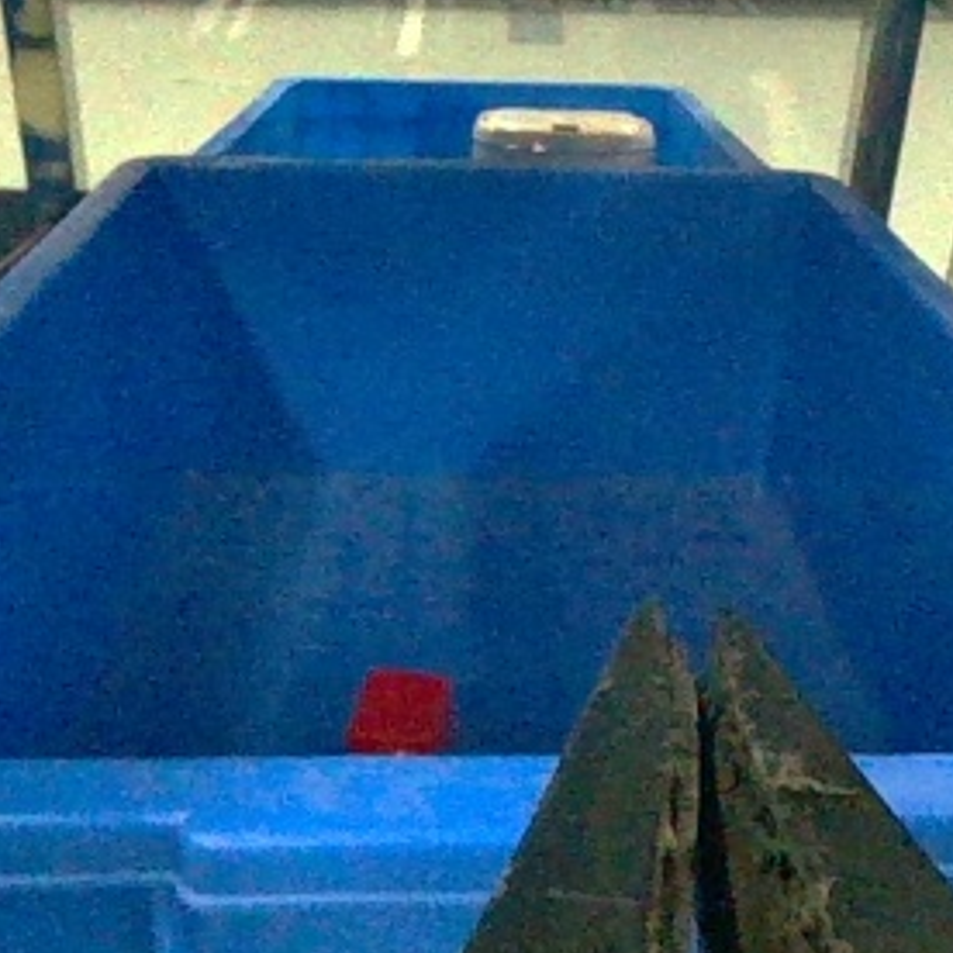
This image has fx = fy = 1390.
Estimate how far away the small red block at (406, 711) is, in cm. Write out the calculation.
True span: about 3.5 cm
Edge pixels: (353, 711), (454, 711)
Span in the image = 454 - 353 = 101 px
Distance = focal length * true span / span in the image = 1390 * 3.5 / 101 = 48.2 cm
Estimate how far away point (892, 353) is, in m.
0.559
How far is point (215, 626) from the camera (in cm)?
60.1
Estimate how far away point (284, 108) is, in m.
1.034
